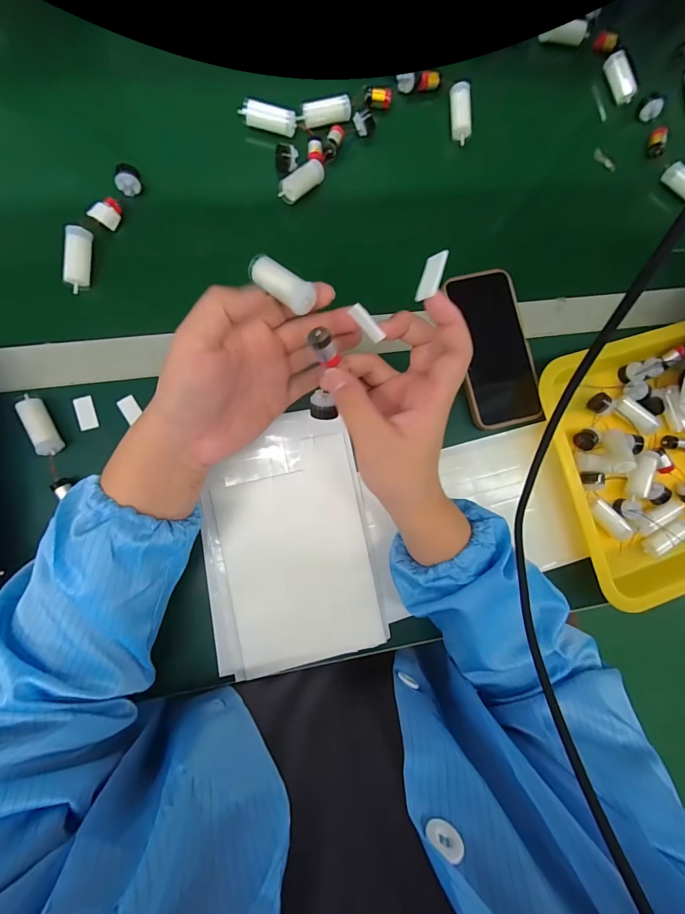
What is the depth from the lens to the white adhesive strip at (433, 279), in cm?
24.1
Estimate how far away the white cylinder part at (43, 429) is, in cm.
33.9
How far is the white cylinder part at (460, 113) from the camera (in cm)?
42.1
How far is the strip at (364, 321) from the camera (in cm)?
26.1
